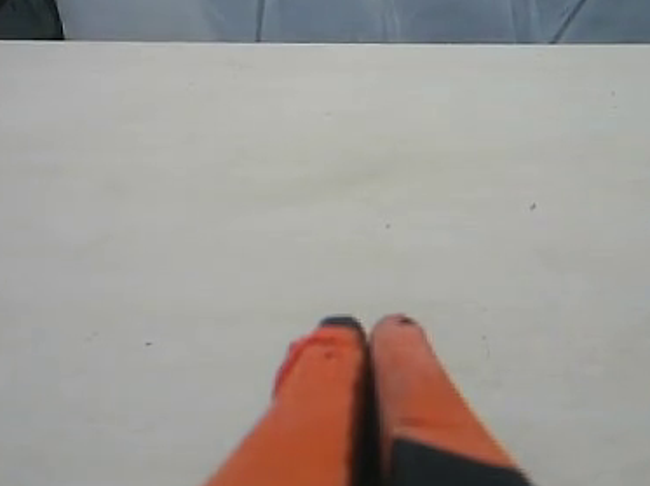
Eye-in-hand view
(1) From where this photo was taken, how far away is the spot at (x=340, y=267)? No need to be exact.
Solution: approx. 45 cm
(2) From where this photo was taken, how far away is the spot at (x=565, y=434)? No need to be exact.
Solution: approx. 35 cm
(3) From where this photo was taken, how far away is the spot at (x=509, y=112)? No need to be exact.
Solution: approx. 57 cm
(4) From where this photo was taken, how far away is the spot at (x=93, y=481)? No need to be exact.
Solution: approx. 35 cm
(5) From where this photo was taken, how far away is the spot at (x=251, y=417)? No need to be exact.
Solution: approx. 37 cm
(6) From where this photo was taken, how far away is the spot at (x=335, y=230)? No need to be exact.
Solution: approx. 47 cm
